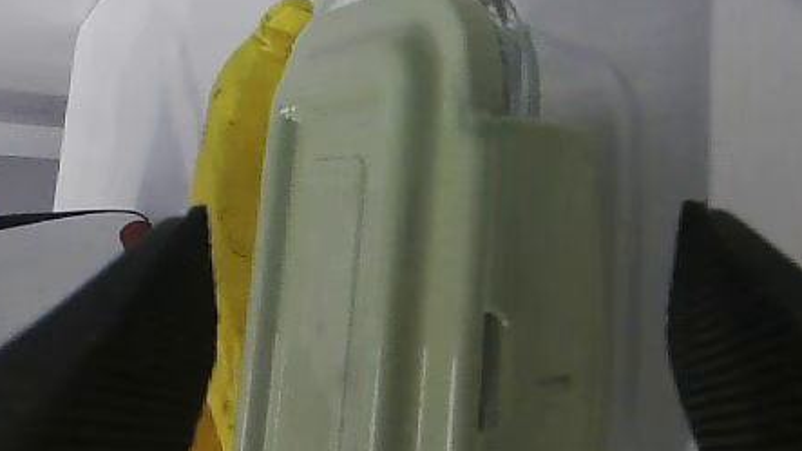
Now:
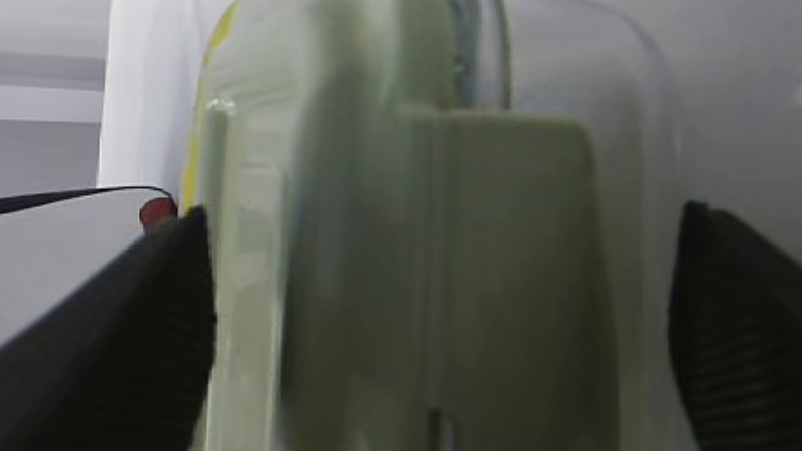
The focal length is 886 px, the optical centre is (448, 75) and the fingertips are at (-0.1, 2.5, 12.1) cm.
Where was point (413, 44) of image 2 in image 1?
[477, 70]
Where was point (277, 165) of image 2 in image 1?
[353, 157]
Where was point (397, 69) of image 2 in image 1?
[465, 87]
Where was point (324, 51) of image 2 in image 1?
[404, 74]
